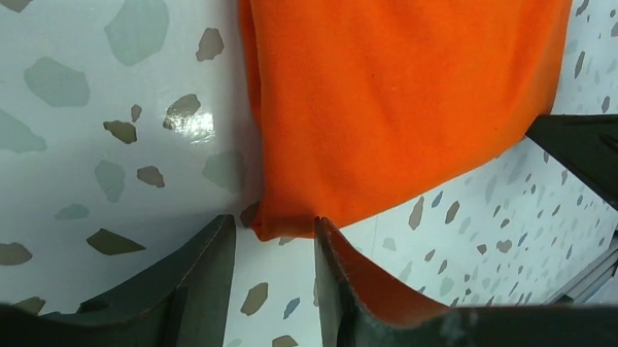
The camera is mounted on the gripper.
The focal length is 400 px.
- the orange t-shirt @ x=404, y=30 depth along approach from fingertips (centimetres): 5.7
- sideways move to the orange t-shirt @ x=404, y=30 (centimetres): right 5.0
